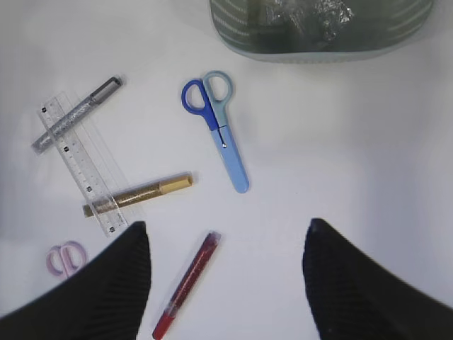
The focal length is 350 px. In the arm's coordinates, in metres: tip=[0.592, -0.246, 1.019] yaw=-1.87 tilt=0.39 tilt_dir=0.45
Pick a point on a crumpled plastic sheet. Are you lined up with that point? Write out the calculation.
Crumpled plastic sheet: at (304, 14)
Going straight down, the gripper lands at: (283, 151)
Offset right in the image: about 0.015 m
Offset up in the image: about 0.123 m
Image right, in the arm's axes = (cos(yaw), sin(yaw)) = (cos(-1.87), sin(-1.87)) = (-0.295, -0.956)
Image up, in the arm's axes = (-sin(yaw), cos(yaw)) = (0.956, -0.295)
Move = offset right * image right + offset up * image up = 0.015 * (-0.295, -0.956) + 0.123 * (0.956, -0.295) = (0.113, -0.051) m
Target = tip + move = (0.592, -0.246) + (0.113, -0.051) = (0.705, -0.297) m
Length of the move = sqrt(0.113^2 + (-0.051)^2) = 0.124 m
Lined up (within 0.02 m)? 0.124 >= 0.02, so no
